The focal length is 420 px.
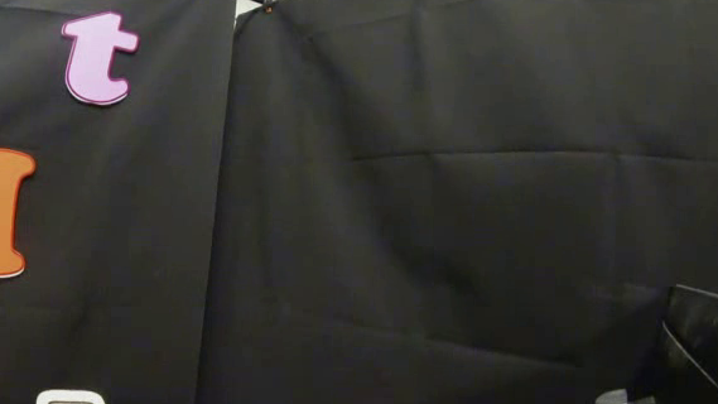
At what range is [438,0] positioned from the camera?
2.457 ft

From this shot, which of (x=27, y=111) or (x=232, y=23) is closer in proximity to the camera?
(x=27, y=111)

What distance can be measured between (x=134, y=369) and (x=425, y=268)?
0.751 metres

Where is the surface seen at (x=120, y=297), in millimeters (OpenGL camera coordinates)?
(-540, -241, -816)

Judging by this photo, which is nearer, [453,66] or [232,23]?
[453,66]

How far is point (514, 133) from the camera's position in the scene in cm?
65.3

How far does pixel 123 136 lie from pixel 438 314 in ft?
2.549

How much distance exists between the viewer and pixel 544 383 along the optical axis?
1.867ft

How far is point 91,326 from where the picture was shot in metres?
0.758

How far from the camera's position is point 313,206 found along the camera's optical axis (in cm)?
89.1

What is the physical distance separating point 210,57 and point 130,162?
0.395m

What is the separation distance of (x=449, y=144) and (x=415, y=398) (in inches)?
19.86

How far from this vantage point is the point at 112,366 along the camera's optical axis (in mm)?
795

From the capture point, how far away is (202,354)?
3.307ft

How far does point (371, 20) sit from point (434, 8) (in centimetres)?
15.5

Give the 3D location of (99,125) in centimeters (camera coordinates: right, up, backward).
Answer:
(-54.2, 21.6, -77.3)

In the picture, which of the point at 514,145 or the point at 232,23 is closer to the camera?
the point at 514,145

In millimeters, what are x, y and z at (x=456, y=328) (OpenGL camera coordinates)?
(179, -229, -678)

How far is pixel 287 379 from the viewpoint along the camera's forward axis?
853mm

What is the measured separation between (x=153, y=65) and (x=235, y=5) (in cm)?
34.6

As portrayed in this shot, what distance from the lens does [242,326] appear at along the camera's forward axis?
3.145 ft
